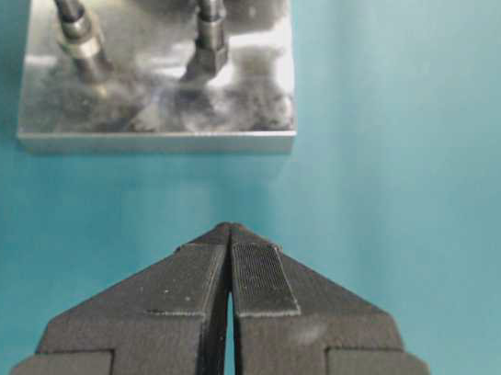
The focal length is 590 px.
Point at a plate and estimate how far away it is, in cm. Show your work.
Location: (157, 119)
Endpoints: (24, 76), (293, 76)
Size in pixels = 293 - 24 = 269 px
True size ~ 14.7 cm
Distance from the camera = focal length * true size / size in pixels = 590 * 14.7 / 269 = 32.2 cm
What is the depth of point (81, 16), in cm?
28.9
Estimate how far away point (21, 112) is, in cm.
31.1
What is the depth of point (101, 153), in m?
0.327
